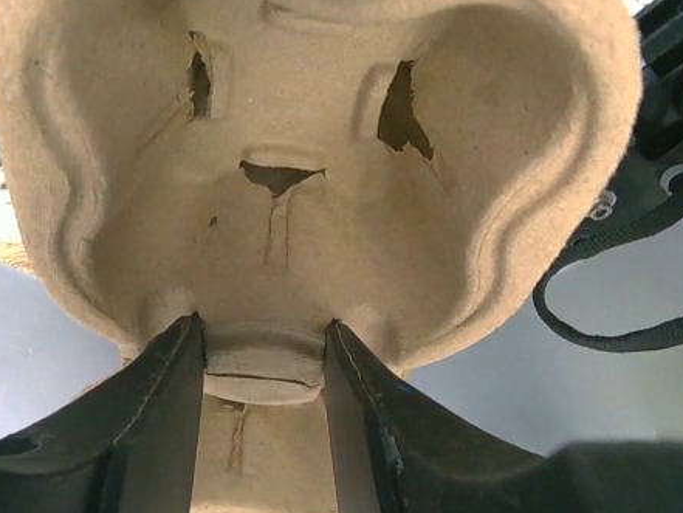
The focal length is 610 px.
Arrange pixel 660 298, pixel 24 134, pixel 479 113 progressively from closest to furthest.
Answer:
pixel 24 134, pixel 479 113, pixel 660 298

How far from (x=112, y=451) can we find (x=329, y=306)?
8.5 centimetres

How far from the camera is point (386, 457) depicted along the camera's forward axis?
0.246 ft

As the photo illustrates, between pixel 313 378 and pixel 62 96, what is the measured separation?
90 mm

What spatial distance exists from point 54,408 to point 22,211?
21.3cm

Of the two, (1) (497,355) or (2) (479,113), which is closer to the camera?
(2) (479,113)

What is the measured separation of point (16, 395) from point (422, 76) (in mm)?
247

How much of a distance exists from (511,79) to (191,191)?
78 millimetres

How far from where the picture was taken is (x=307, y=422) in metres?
0.18

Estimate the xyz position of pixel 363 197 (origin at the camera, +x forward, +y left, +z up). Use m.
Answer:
(0.155, -0.005, 0.015)

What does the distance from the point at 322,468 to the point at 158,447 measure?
0.313 ft

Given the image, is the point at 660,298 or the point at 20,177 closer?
the point at 20,177

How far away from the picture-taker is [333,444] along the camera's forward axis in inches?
4.92

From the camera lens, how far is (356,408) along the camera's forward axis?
9.4cm

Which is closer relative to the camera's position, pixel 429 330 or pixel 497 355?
pixel 429 330

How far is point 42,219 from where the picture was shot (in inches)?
4.27

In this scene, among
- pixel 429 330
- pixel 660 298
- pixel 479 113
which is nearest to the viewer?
pixel 479 113

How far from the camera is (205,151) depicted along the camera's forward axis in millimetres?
148

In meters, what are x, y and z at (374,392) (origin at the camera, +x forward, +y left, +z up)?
(0.098, -0.005, -0.022)

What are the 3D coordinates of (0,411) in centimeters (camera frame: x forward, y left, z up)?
(26.5, 15.9, -7.2)

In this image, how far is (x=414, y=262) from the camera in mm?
145

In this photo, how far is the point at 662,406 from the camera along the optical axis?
439 mm

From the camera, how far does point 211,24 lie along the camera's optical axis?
4.95 inches
